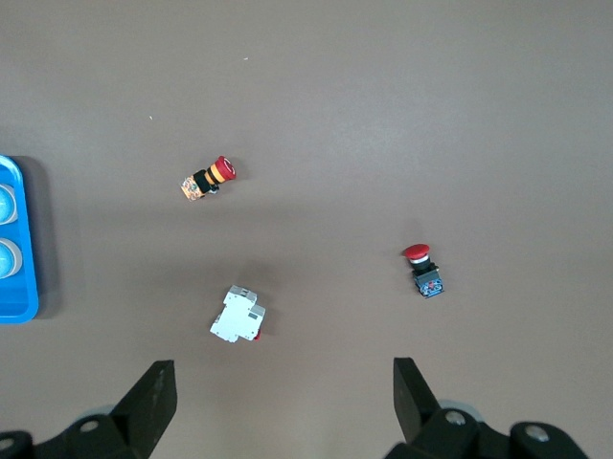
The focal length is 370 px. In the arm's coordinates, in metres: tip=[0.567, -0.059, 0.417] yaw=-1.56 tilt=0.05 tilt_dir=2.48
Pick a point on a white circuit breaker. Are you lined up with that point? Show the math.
White circuit breaker: at (241, 317)
Spot straight below the gripper: (307, 227)
Gap right in the image ≈ -0.101 m
Gap up in the image ≈ -0.135 m
Image right, in the arm's axes = (cos(yaw), sin(yaw)) = (cos(-1.56), sin(-1.56)) = (0.011, -1.000)
Image up, in the arm's axes = (-sin(yaw), cos(yaw)) = (1.000, 0.011)
Move = gap right × image right + gap up × image up = -0.101 × (0.011, -1.000) + (-0.135) × (1.000, 0.011) = (-0.136, 0.100) m
Target = tip + move = (0.567, -0.059) + (-0.136, 0.100) = (0.431, 0.041) m
Distance to move = √((-0.136)² + 0.100²) = 0.169 m
Lined up (within 0.02 m)? 0.169 ≥ 0.02, so no
